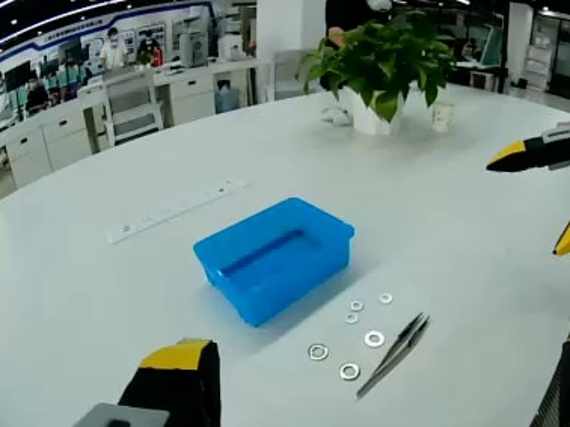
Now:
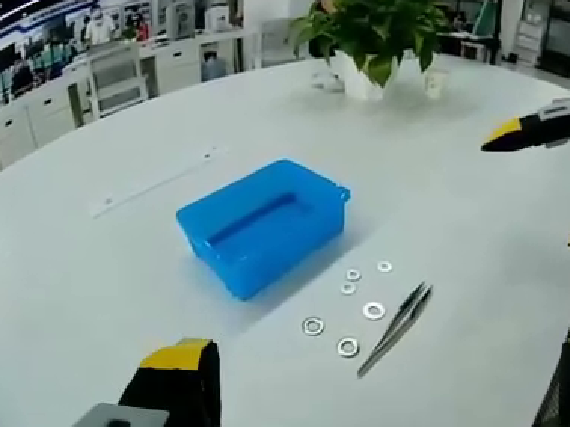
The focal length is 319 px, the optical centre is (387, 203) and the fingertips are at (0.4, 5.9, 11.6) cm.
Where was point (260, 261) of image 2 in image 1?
[270, 291]
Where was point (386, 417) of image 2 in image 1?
out of view
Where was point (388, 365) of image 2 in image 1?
[386, 388]
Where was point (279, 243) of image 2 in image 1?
[288, 275]
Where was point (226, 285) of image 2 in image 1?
[239, 313]
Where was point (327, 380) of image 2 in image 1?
[330, 402]
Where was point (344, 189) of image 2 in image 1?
[349, 226]
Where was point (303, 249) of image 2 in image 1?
[311, 281]
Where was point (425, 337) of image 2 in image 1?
[422, 363]
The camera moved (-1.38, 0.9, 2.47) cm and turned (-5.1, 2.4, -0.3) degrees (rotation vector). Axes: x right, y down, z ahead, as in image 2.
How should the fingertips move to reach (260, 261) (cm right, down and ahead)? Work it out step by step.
Match in image 1: (270, 291)
Lens distortion: small
Without the rotation = (270, 291) rotated by (5.1, -2.4, 0.3) degrees = (257, 262)
Shift in x = 257 - 260 = -3 px, too small to triangulate
Depth ≈ 27.4 cm
Right of the camera ≈ -11.8 cm
Down from the camera ≈ 5.4 cm
Offset = (right, down, depth) - fingertips = (-11.8, 5.4, 27.4) - (0.4, 5.9, 11.6) = (-12.2, -0.5, 15.8) cm
If I closed now, would that point be between the fingertips? no
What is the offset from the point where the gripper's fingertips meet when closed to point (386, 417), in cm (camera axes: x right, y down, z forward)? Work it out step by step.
Match in image 1: out of view, so can't triangulate
Depth ≈ 20.2 cm
Right of the camera ≈ -0.1 cm
Down from the camera ≈ 16.1 cm
Offset = (right, down, depth) - fingertips = (-0.1, 16.1, 20.2) - (0.4, 5.9, 11.6) = (-0.5, 10.2, 8.6) cm
If I closed now, would that point be between the fingertips? no
